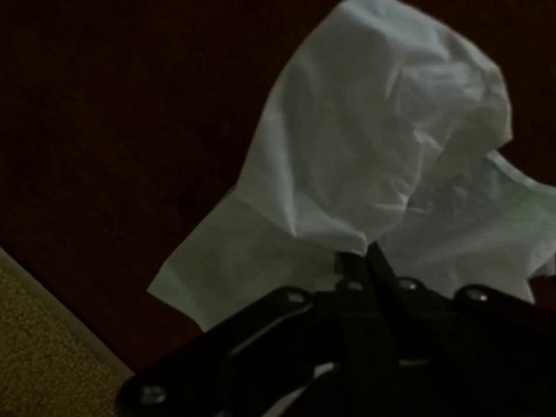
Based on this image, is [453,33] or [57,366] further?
[57,366]

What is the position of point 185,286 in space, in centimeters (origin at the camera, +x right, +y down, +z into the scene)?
(-3.6, 3.1, 16.5)

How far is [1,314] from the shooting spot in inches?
6.91

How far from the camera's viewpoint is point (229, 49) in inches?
6.51

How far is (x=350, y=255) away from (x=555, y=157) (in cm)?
10.0

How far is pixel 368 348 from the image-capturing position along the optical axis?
0.091 metres

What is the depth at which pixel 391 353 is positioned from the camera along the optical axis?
0.091 m

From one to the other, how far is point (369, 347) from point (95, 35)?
0.150 m

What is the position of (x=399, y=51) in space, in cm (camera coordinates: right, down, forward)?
(3.9, -5.1, 13.8)

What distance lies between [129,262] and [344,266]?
9.3cm

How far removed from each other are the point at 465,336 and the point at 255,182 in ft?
0.259

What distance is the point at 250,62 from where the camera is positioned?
6.56 inches

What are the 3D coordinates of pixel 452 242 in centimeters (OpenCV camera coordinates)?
(6.7, 1.3, 16.2)

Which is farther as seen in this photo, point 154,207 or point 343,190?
point 154,207

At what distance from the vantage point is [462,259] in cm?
16.1

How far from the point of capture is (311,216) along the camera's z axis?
0.477 feet

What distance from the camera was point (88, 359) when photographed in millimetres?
182

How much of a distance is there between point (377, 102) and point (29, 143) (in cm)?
13.6

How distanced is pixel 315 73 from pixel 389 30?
2.7cm

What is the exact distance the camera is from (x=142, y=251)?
0.590 ft
